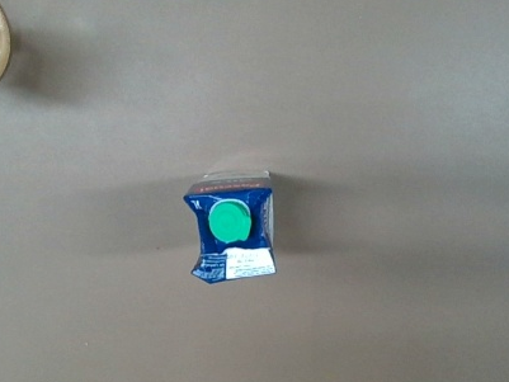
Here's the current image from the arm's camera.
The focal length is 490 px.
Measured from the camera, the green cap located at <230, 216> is 14.9 inches away.
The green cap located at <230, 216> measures 1.3 inches across.
